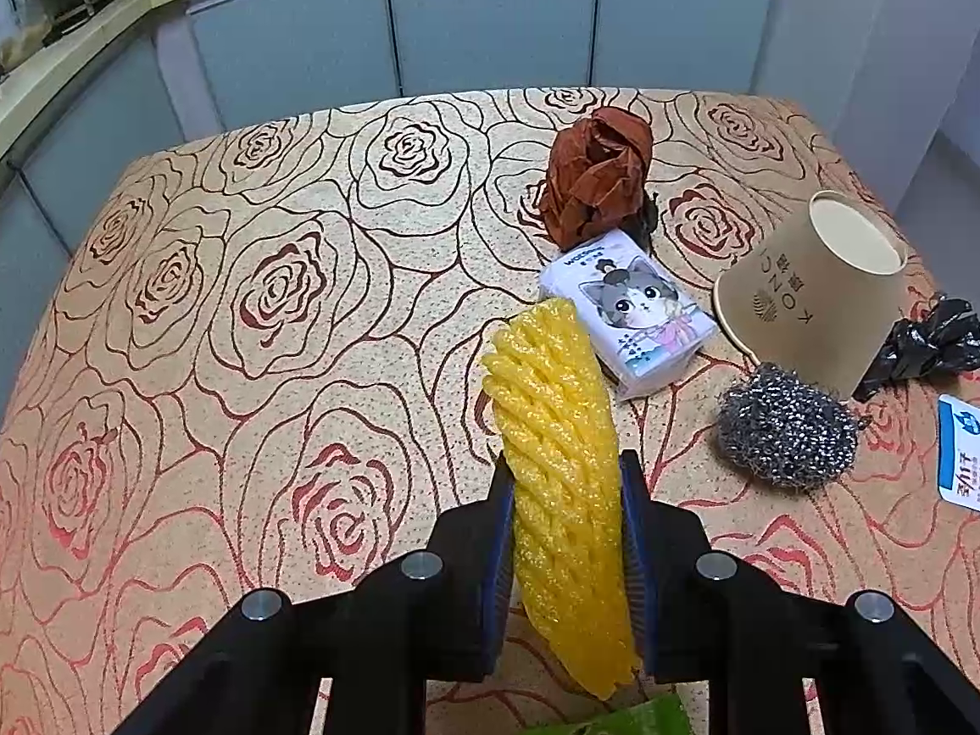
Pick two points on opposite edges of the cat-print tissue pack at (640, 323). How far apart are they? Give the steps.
True size ≈ 7.7 cm
Edge pixels: (582, 245), (678, 374)
Size in the image = sqrt((678 - 582)^2 + (374 - 245)^2) = 161 px
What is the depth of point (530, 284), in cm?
27.4
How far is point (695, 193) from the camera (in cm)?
32.8
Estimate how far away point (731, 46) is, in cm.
90.9
